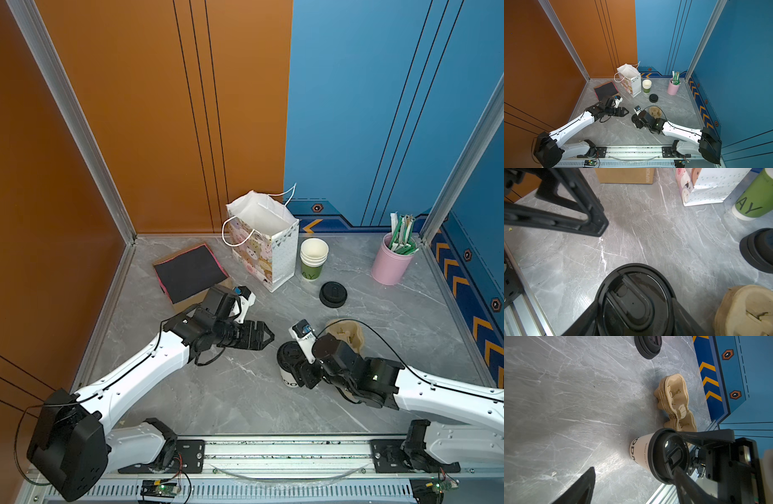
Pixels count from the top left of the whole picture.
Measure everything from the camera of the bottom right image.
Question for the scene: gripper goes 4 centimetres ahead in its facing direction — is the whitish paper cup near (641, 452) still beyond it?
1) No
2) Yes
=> 2) Yes
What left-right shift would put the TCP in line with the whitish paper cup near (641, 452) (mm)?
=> 10 millimetres right
